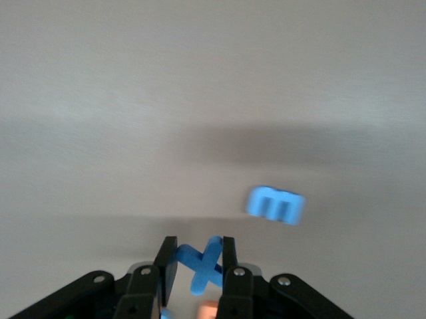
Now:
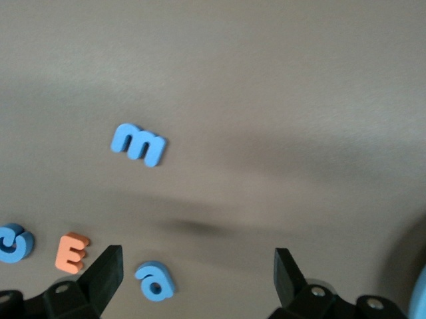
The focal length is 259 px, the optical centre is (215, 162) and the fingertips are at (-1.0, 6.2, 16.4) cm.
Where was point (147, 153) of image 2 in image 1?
[287, 212]
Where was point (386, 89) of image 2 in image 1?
out of view
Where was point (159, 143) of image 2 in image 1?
[298, 201]
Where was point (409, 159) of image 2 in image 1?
out of view
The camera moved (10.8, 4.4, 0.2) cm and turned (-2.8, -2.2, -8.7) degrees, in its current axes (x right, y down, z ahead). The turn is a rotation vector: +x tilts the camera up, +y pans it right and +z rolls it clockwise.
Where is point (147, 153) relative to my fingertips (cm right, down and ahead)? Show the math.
In image 1: (287, 212)
Lens distortion: small
Corrected for the turn = (287, 212) rotated by (2.8, 2.2, 8.7) degrees = (290, 211)
Parallax in x = 290 - 147 = 143 px
Pixels from centre = 290 - 215 = 75 px
Depth = (focal length * move right - pixels from centre * move ahead) / parallax = (259 * 10.8 - 75 * 0.2) / 143 = (2797.2 - 15) / 143 = 2782.2 / 143 = 19.5 cm
Right of the camera = (x - centre x) * depth / focal length = (147 - 215) * 19.5 / 259 = -5.1 cm
Down from the camera = (y - centre y) * depth / focal length = (153 - 162) * 19.5 / 259 = -0.7 cm
Offset = (right, down, depth) - fingertips = (-5.1, -0.7, 19.5) - (-1.0, 6.2, 16.4) = (-4.1, -6.9, 3.1) cm
Between the fingers? no
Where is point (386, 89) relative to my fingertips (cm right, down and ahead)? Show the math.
In image 1: out of view, so can't triangulate
Estimated depth ≈ 18.6 cm
Right of the camera ≈ 12.5 cm
Down from the camera ≈ -5.3 cm
Offset = (right, down, depth) - fingertips = (12.5, -5.3, 18.6) - (-1.0, 6.2, 16.4) = (13.5, -11.5, 2.2) cm
Between the fingers? no
